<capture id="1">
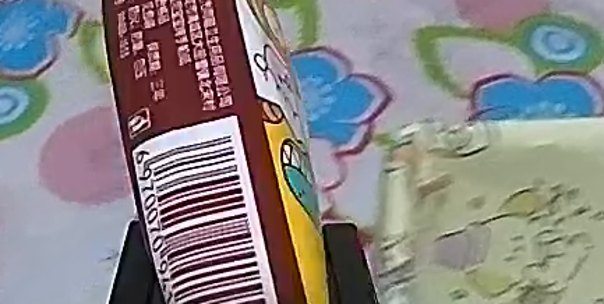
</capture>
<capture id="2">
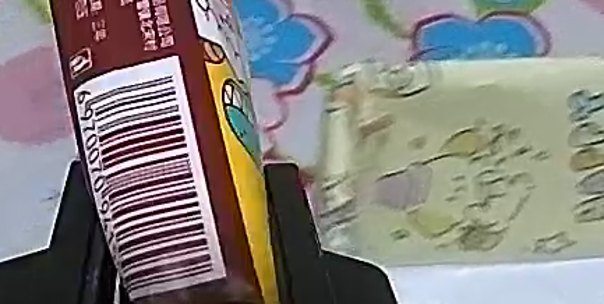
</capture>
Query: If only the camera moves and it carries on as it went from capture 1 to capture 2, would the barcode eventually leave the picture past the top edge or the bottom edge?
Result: The top edge.
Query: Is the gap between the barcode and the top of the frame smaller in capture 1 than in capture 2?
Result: No.
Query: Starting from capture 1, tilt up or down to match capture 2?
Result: Down.
